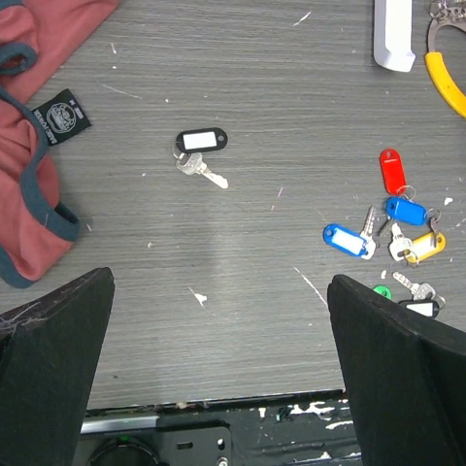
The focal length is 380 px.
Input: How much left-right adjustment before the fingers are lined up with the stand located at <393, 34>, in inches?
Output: Right: 6.4 in
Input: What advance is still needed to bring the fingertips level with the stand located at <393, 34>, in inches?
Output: 11.7 in
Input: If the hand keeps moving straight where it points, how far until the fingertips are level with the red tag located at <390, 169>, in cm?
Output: 21.4 cm
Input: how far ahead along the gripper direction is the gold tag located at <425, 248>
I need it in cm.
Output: 15.6 cm
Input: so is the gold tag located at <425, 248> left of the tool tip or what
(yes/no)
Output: No
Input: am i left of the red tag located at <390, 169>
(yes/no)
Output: Yes
